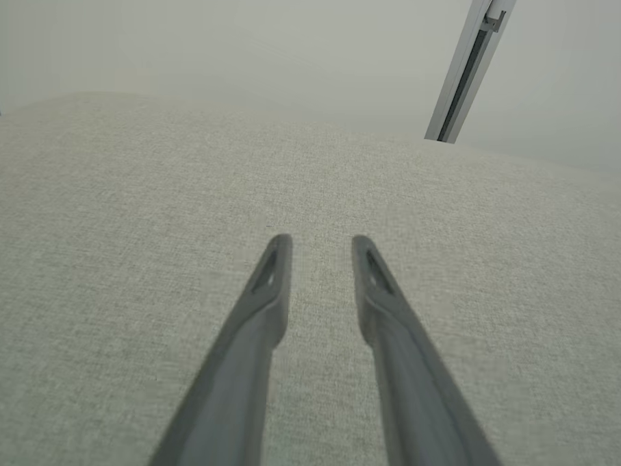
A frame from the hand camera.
I want to know how far pixel column 6, row 353 is from the camera. (Unit: centimetres) Leave out the unit. 15.6
Can you tell me whether pixel column 100, row 25 or pixel column 535, row 428 is closer to the camera? pixel column 535, row 428
Determine whether pixel column 213, row 72 is located at a distance greater than 100 cm from the camera. True or false? false
depth of pixel column 593, row 27
(Unit: centimetres) Leave out the unit. 54.2
How far from the camera would you say pixel column 242, row 59 is? (Unit: centimetres) Leave out the unit. 65.9
From this vantage point, how far off is pixel column 512, row 57? (Unit: centimetres) Leave out the unit. 59.6
Calculate the distance from pixel column 6, row 353 to pixel column 242, row 59. (Unit: centimetres) Leave out the unit. 64.2
